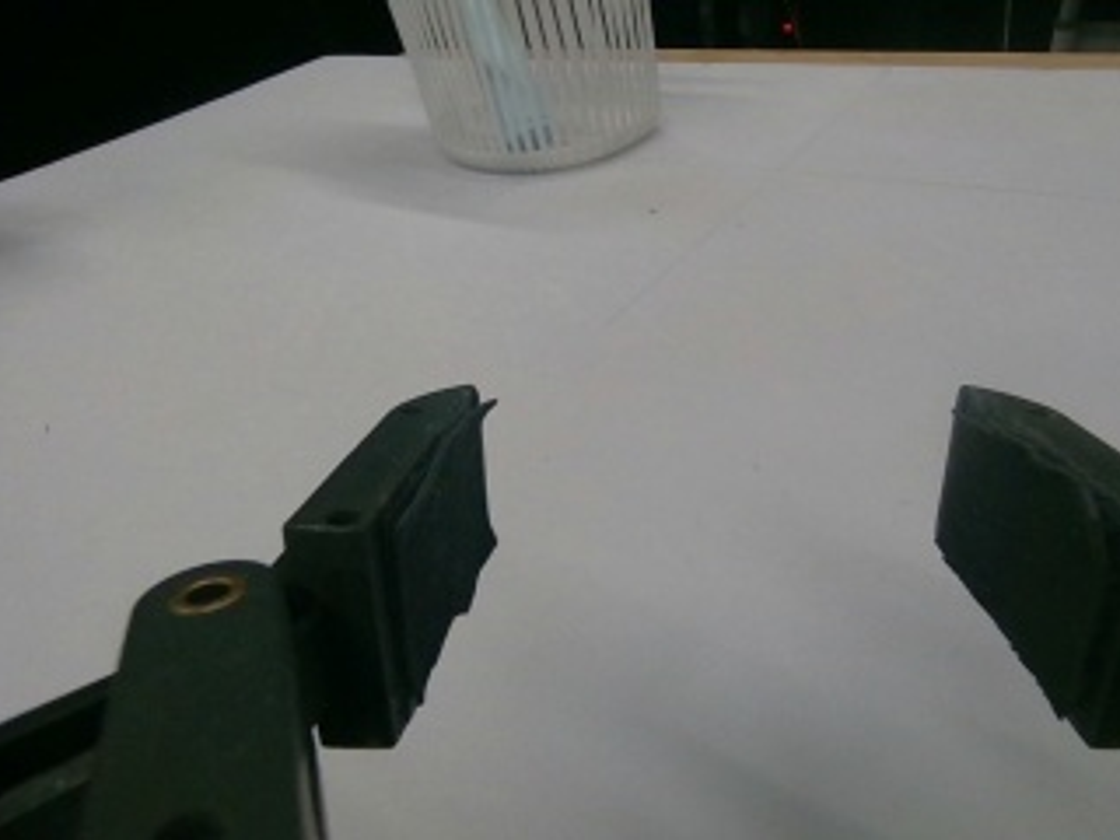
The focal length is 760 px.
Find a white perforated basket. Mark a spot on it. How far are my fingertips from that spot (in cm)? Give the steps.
Where the fingertips would meet: pixel (713, 464), depth ≈ 11.2 cm
White perforated basket: pixel (533, 68), depth ≈ 33.1 cm
Forward = object depth − fingertip depth = 33.1 − 11.2 = 21.9 cm
Right of the fingertips ≈ -6.1 cm
Down from the fingertips ≈ -16.0 cm
Straight-line distance = √(forward² + right² + down²) = √(21.9² + (-6.1)² + (-16.0)²) = 27.8 cm
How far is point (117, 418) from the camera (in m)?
0.254
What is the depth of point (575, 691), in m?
0.151
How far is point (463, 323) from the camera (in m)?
0.268
